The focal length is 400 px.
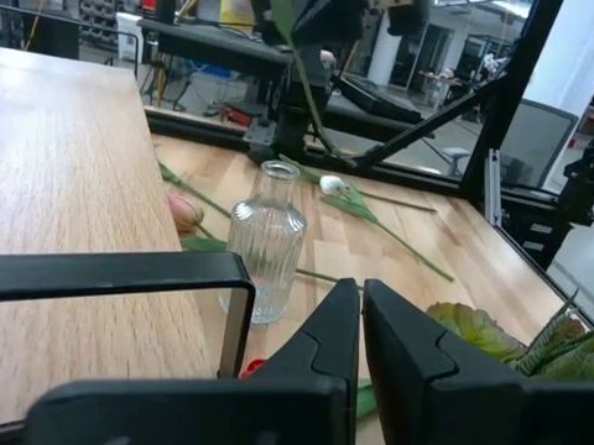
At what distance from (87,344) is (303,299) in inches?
12.36

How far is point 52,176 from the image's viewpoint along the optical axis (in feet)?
0.52

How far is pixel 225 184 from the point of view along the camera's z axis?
2.051 feet

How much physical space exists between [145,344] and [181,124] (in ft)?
2.42

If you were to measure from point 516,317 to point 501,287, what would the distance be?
6.8 cm

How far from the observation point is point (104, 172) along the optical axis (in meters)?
0.17

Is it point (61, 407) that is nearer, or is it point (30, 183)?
point (61, 407)

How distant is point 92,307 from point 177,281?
0.142ft

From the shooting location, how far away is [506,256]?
2.054 feet

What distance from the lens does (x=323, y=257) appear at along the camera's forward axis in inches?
18.83

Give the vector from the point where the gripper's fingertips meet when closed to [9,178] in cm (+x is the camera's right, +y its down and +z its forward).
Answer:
(-12.1, -3.6, 4.2)

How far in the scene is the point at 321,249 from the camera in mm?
497

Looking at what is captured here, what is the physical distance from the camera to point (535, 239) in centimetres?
84.4

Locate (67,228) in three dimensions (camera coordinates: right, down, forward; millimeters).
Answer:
(-73, 2, 133)

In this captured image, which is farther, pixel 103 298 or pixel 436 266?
pixel 436 266

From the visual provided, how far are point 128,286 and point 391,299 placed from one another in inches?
2.12

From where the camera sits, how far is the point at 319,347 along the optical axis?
0.07 metres

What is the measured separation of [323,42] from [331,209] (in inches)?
10.91

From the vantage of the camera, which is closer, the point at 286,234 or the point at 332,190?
the point at 286,234

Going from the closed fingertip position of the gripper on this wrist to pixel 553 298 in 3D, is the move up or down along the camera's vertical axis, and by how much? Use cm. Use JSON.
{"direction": "down", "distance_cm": 8.7}

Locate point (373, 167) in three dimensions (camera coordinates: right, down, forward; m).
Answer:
(0.156, -0.112, 0.810)

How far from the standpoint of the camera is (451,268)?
1.763ft

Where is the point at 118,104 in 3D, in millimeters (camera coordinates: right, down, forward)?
(-111, -74, 258)

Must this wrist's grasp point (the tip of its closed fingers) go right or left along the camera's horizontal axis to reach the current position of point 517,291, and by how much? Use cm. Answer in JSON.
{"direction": "right", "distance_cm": 28.6}

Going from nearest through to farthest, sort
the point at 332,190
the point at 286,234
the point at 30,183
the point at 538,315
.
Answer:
the point at 30,183, the point at 286,234, the point at 538,315, the point at 332,190

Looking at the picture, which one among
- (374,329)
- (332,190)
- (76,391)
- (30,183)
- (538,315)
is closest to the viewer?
(76,391)

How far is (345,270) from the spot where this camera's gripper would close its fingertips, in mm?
359
